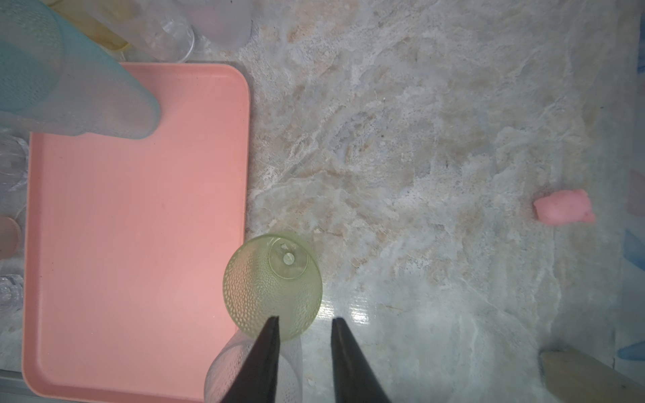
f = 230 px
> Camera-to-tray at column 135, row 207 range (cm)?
27.8 cm
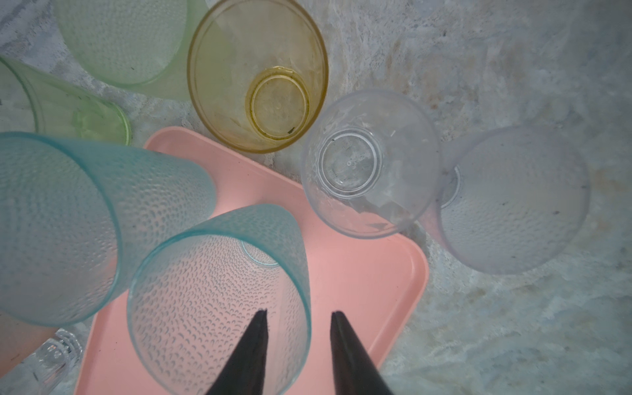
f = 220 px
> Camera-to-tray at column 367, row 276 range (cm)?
20.6 cm
